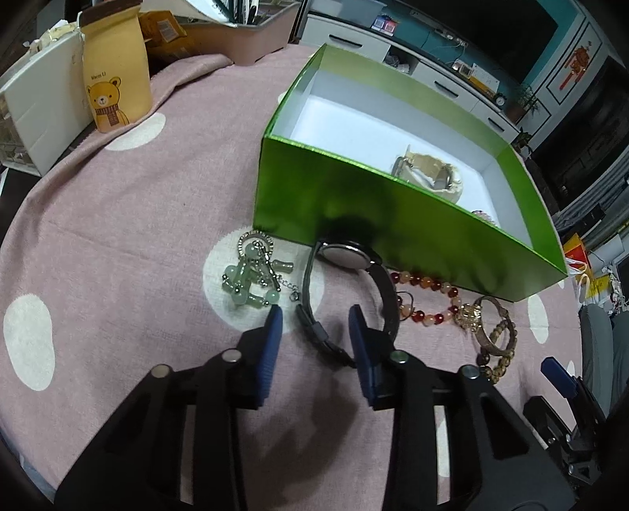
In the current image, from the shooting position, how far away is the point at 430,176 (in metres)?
0.226

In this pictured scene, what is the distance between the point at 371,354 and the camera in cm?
8.2

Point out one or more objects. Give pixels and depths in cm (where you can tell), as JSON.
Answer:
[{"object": "yellow bear-print bag", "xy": [114, 66]}, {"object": "red bead bracelet", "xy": [425, 302]}, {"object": "green box", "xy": [354, 204], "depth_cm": 11.4}, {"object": "pink organizer", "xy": [251, 35]}, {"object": "cream watch", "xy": [430, 170], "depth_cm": 22.2}, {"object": "jade-green charm chain", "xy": [251, 279]}]

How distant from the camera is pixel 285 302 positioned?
13.5cm

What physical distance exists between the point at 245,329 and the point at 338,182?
89 mm

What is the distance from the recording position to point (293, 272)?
5.70 inches

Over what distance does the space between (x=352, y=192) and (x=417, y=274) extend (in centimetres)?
9.2

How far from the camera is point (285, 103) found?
0.104 meters

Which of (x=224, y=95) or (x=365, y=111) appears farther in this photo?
(x=365, y=111)

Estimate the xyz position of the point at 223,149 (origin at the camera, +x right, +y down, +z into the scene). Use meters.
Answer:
(-0.074, -0.081, 0.174)

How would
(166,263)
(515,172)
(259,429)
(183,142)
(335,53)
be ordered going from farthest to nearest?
(515,172) > (335,53) > (183,142) > (166,263) > (259,429)

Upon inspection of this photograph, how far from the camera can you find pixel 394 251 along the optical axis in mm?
144

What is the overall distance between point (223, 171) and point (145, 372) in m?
0.145

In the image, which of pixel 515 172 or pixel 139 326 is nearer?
pixel 139 326

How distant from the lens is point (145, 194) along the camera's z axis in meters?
0.138

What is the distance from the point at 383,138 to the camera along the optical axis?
0.242 meters

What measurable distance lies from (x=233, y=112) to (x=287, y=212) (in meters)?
0.151

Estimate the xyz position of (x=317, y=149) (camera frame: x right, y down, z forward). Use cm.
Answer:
(0.1, -4.0, 9.1)
